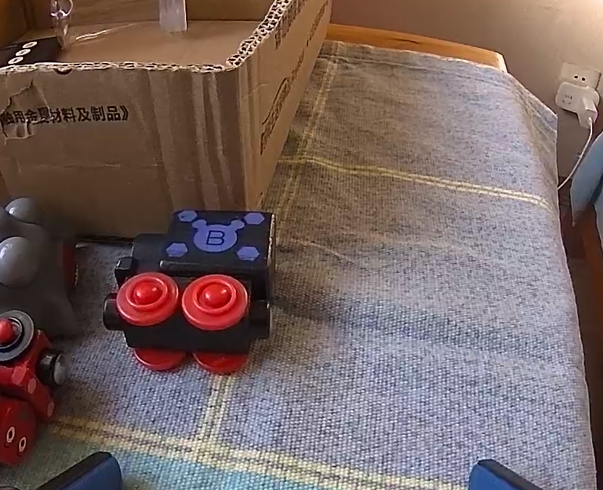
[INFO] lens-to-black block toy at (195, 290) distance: 15.7cm
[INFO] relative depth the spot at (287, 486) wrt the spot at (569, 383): -2.7cm
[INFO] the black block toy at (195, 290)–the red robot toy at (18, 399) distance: 6.3cm
